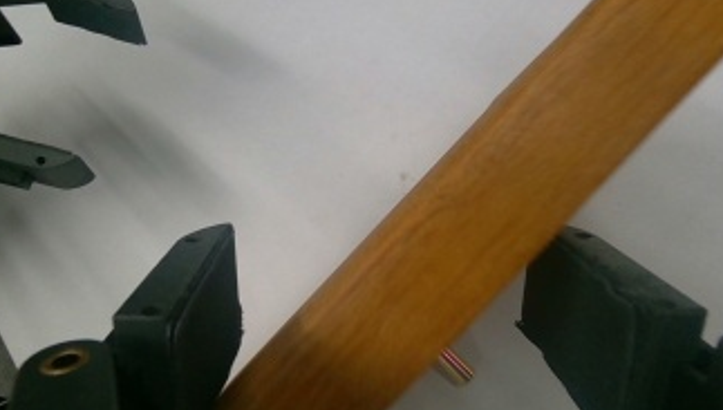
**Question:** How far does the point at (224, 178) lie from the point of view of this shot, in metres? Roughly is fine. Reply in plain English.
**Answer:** Looks like 0.24 m.

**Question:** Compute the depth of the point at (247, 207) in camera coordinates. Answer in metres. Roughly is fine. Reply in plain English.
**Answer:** 0.23 m, roughly.

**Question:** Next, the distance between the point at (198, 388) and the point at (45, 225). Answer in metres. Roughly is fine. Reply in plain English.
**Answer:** Estimated: 0.25 m.

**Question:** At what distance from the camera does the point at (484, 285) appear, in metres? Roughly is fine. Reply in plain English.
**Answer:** It's about 0.09 m away.

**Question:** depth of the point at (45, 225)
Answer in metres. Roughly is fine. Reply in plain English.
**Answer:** That's 0.27 m.

